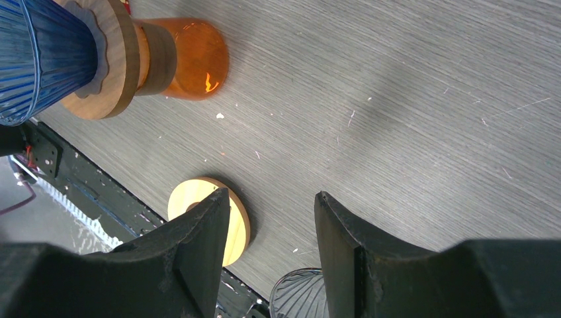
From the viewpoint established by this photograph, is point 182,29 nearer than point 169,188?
Yes

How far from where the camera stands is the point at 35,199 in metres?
0.56

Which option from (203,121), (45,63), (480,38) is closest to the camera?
(45,63)

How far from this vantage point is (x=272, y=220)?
1.148 ft

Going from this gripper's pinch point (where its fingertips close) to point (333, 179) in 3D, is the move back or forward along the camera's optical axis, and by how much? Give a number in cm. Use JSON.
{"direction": "forward", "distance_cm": 15.6}

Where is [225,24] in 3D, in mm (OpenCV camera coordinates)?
(-56, -150, 309)

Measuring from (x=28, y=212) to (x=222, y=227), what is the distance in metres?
0.68

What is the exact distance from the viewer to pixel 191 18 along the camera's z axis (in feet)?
1.03

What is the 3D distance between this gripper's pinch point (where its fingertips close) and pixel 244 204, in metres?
0.22

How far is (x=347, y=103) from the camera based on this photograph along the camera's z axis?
10.98 inches

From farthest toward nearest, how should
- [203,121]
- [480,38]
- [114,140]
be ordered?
[114,140], [203,121], [480,38]

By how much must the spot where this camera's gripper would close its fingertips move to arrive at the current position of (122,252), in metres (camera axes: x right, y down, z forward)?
(-0.034, 0.003, -0.081)

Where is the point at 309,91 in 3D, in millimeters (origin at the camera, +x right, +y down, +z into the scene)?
(33, -73, 291)

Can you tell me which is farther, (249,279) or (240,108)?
(249,279)

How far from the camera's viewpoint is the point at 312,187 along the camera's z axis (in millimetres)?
317

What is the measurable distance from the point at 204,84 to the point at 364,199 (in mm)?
205

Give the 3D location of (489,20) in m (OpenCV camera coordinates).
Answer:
(0.165, -0.110, 0.220)

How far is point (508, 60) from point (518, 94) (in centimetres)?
2.8

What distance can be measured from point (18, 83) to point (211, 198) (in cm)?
12.6

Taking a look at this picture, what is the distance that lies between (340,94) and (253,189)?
5.93 inches

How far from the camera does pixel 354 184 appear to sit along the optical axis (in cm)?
29.7

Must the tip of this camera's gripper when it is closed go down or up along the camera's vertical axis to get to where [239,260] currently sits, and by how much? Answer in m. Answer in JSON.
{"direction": "down", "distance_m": 0.114}

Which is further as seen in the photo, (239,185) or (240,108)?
(239,185)

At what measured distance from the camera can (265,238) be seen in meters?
0.36

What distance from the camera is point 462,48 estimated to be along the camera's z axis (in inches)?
9.11

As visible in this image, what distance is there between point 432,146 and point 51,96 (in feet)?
0.95

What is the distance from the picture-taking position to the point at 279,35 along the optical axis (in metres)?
0.29
